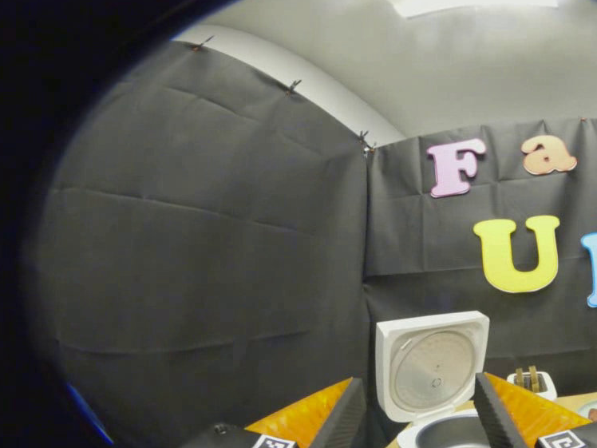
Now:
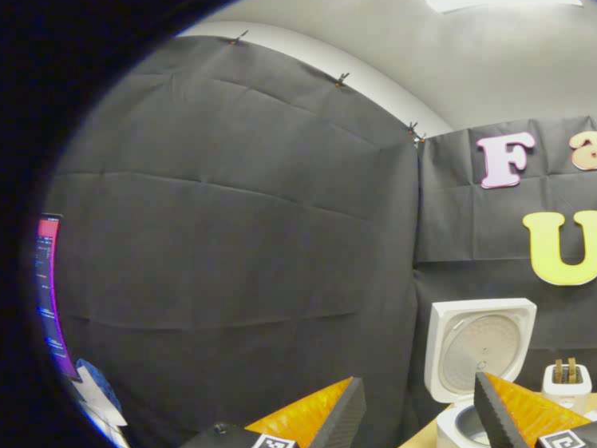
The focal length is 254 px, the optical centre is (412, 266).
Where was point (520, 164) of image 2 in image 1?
[471, 171]
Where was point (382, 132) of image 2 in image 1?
[331, 141]
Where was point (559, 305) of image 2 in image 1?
[515, 313]
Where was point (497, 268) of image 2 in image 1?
[449, 279]
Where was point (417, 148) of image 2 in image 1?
[367, 157]
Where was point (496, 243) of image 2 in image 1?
[447, 253]
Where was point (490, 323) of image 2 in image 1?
[441, 339]
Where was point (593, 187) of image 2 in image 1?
[545, 191]
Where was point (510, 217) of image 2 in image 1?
[460, 226]
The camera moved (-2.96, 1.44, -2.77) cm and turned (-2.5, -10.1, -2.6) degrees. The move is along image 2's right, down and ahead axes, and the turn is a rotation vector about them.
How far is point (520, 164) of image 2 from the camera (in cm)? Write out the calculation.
Match in image 1: (471, 171)
Lens distortion: too large to triangulate
Depth ≈ 103.3 cm
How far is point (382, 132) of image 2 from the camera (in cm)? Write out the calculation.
Match in image 1: (331, 141)
Lens distortion: too large to triangulate
Depth ≈ 114.1 cm
